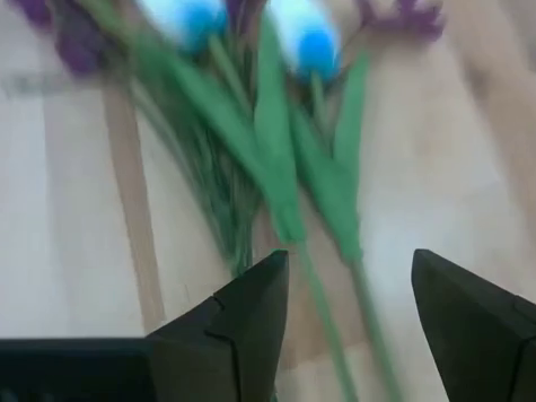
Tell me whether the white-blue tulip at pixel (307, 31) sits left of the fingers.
Yes
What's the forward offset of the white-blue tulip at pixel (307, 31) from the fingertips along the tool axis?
86 millimetres
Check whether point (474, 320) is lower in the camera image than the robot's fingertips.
Yes
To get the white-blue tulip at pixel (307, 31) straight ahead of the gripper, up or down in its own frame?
Up
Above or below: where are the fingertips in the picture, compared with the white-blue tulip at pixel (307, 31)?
Below
